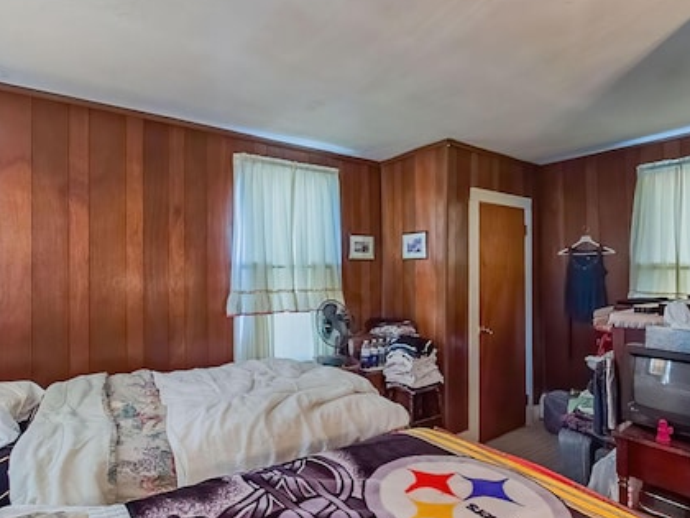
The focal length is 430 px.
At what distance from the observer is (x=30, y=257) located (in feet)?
7.91

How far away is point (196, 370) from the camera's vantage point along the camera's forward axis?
106 inches

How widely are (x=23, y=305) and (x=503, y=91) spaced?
304cm

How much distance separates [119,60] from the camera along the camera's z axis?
210 centimetres

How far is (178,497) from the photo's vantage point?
1.24 m

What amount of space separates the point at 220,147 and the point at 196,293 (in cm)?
110

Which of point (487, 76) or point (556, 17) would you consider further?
point (487, 76)

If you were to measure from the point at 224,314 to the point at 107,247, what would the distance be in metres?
0.92

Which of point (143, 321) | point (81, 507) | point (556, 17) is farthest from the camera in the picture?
point (143, 321)

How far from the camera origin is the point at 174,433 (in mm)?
1719

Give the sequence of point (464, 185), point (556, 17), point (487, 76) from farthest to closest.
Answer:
point (464, 185) > point (487, 76) > point (556, 17)

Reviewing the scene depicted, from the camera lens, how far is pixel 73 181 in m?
2.56

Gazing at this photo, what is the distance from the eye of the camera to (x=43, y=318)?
96.1 inches

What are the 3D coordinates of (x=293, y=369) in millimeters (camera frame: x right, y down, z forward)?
(-331, 690, 2653)

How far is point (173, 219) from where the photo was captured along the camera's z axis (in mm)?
2934

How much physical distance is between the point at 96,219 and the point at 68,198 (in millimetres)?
193

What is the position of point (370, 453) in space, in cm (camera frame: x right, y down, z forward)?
(9, 71, 156)

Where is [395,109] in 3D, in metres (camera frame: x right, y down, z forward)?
(0.31, -0.96, 2.81)

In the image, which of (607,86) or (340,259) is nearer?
(607,86)

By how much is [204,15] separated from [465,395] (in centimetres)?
328

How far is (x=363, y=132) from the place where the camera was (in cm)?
326

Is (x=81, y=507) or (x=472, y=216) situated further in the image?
(x=472, y=216)

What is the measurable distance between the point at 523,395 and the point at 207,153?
11.7ft
